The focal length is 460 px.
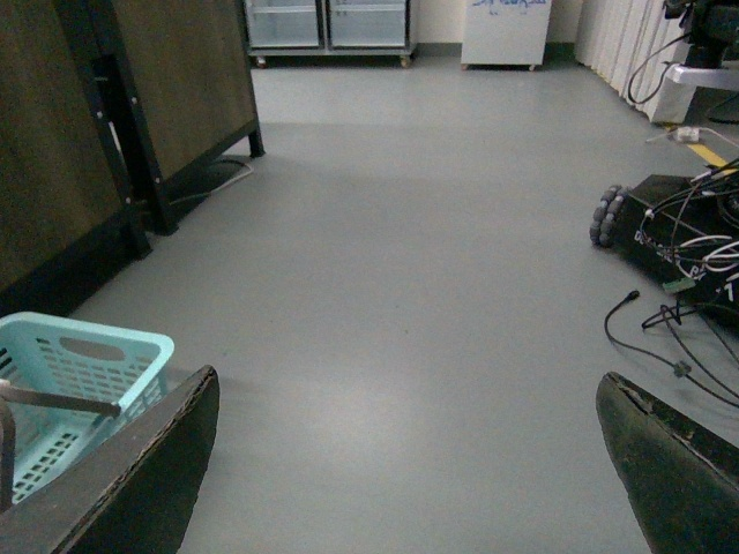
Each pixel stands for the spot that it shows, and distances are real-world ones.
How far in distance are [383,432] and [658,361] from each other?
20.16 inches

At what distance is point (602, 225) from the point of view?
1.086 m

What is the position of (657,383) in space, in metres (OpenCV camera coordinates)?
(0.484, 0.171, 0.767)

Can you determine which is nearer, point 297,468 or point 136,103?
point 297,468

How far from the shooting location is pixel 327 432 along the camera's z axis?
712 mm

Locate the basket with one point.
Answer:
[94, 347]

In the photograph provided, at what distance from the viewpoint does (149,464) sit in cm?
7.2

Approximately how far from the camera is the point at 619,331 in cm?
89.1

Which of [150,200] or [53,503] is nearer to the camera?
[53,503]

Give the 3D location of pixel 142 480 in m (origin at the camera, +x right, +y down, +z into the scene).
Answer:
(-0.035, 0.031, 0.070)

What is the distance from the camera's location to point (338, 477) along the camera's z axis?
2.135 feet

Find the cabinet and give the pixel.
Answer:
(186, 69)

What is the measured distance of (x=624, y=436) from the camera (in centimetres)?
8.9

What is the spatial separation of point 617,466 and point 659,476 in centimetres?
1.2

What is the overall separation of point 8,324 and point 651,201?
117.6 centimetres

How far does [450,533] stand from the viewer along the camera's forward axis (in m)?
0.579

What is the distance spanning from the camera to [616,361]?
817 mm

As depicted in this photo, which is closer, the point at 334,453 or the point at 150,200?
the point at 334,453

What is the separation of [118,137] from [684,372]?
1276 mm
